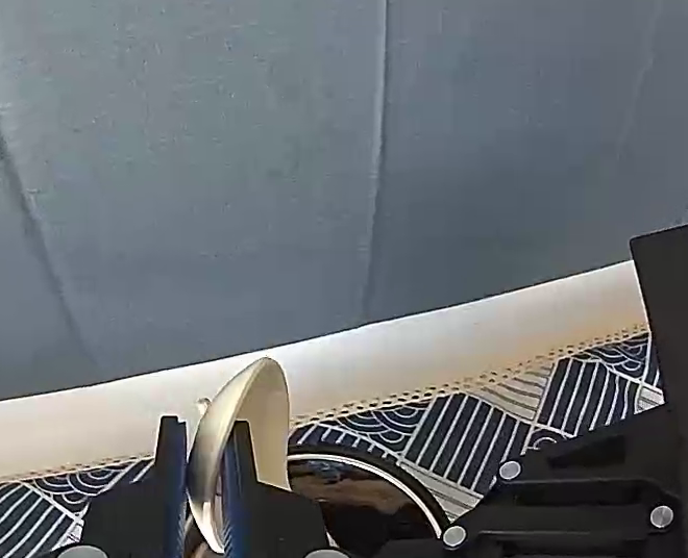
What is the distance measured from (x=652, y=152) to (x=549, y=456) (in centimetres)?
36.9

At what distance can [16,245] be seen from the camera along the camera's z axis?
0.33m

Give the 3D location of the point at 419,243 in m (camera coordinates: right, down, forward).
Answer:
(0.053, -0.025, 0.443)

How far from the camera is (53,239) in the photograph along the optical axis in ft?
1.10

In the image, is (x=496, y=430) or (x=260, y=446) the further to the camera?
(x=496, y=430)

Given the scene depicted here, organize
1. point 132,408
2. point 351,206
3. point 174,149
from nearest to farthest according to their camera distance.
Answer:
point 174,149 < point 351,206 < point 132,408

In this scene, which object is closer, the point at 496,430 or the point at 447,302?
the point at 496,430

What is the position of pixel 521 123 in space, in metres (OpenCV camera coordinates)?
(0.119, -0.099, 0.401)

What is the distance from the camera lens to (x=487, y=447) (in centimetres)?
43.2

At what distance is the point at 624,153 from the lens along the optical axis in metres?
0.46

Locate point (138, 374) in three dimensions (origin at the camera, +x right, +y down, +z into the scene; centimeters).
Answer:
(-14.6, 6.9, 44.1)

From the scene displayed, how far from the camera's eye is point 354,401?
45.7cm

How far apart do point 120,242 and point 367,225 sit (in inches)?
6.13

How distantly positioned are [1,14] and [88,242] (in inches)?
5.71

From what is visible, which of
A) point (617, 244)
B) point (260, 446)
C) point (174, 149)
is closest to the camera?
point (260, 446)

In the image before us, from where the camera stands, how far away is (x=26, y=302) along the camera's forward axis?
359 mm

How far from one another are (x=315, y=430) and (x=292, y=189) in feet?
0.54

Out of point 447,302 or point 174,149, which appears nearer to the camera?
point 174,149

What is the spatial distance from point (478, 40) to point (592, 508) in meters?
0.27

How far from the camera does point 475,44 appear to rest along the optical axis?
0.35m

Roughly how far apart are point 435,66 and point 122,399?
0.31m

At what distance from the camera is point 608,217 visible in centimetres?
50.9

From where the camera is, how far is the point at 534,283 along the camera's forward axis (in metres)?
0.53
